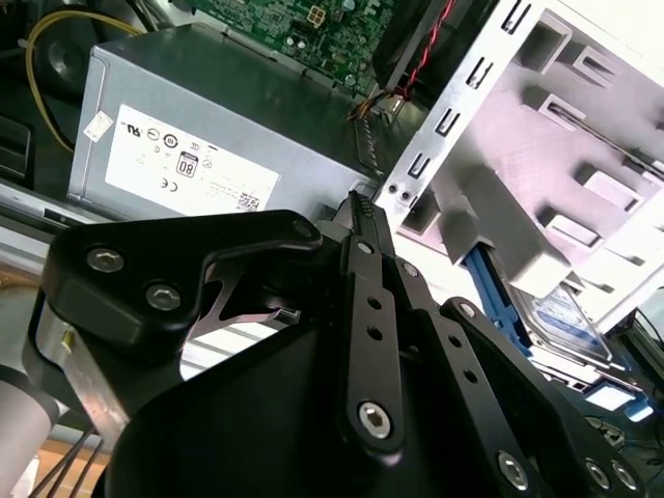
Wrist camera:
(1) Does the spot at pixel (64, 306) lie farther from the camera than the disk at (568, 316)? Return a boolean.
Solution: False
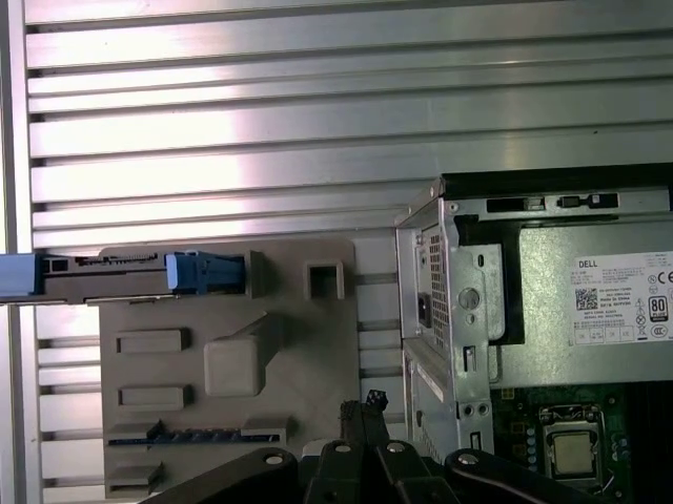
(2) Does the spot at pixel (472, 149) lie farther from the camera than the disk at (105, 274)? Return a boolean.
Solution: True
